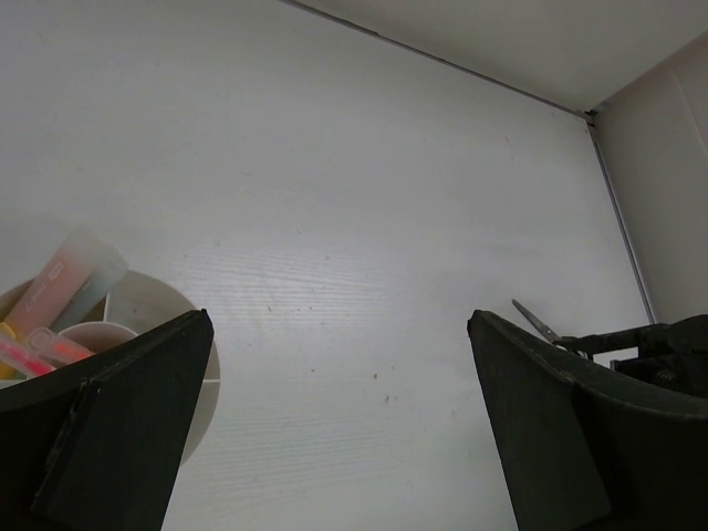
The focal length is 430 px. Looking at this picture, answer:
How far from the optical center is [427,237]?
1.804 ft

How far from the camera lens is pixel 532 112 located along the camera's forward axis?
78.0 cm

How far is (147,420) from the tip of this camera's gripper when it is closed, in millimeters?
67

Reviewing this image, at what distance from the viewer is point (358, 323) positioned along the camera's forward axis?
1.511 feet

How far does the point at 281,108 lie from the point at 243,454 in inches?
14.62

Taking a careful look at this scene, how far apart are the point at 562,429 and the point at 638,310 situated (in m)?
0.79

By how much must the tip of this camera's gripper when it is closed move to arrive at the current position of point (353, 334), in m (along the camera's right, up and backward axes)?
(0.002, -0.049, -0.304)

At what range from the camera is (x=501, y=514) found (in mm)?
470

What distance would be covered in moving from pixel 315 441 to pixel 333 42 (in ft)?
1.65

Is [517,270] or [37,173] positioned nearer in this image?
[37,173]

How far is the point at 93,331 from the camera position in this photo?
24.2 centimetres

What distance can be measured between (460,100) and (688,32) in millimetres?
402

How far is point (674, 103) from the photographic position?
79.4 cm

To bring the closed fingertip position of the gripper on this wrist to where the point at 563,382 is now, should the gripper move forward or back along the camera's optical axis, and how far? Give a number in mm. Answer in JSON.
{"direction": "back", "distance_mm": 65}

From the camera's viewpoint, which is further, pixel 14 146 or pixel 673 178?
pixel 673 178

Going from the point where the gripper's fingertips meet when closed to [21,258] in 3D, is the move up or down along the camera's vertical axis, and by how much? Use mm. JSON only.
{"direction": "up", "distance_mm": 27}

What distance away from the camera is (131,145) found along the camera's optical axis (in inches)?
15.86

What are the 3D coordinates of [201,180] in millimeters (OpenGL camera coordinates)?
(-153, 90, -426)

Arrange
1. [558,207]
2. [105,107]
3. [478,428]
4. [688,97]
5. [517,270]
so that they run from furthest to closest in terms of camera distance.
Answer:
[688,97]
[558,207]
[517,270]
[478,428]
[105,107]

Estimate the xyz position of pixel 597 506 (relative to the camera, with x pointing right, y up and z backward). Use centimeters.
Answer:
(4.1, -4.0, -7.3)

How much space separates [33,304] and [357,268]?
30.2 cm

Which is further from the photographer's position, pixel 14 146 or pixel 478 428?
pixel 478 428

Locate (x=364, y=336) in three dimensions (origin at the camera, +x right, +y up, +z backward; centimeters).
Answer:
(0.8, -6.9, -45.8)

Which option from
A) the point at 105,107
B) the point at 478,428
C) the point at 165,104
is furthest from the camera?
the point at 478,428

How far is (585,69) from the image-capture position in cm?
76.7

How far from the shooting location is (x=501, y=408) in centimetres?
12.0

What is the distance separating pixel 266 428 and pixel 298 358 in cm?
6.9
